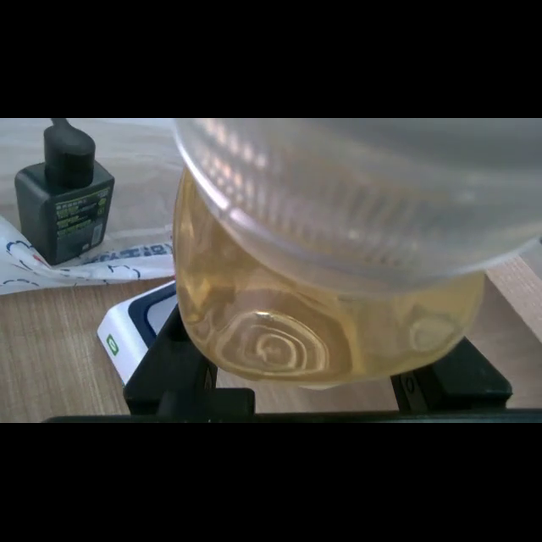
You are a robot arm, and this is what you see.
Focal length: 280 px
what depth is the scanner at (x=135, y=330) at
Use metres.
approximately 0.243m

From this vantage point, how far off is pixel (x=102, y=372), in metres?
approximately 0.258m

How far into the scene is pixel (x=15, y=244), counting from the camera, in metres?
approximately 0.205m

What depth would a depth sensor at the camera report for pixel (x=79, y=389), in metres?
approximately 0.242m

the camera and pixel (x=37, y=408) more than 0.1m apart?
yep

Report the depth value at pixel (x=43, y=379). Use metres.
approximately 0.232m

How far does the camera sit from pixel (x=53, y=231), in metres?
approximately 0.241m

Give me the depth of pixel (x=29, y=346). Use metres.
approximately 0.237m

